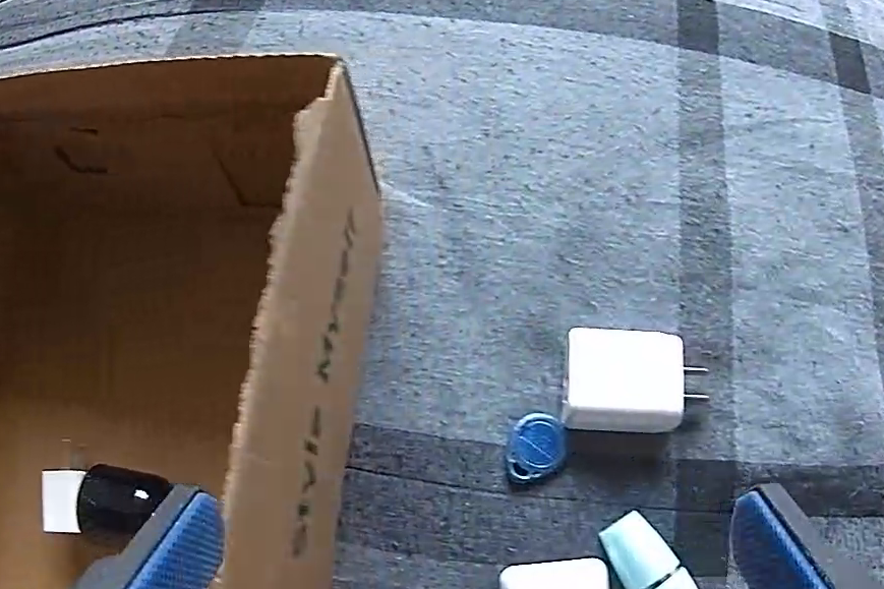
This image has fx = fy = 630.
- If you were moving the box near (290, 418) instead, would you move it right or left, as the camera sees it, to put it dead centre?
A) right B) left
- A
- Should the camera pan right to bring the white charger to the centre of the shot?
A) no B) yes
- B
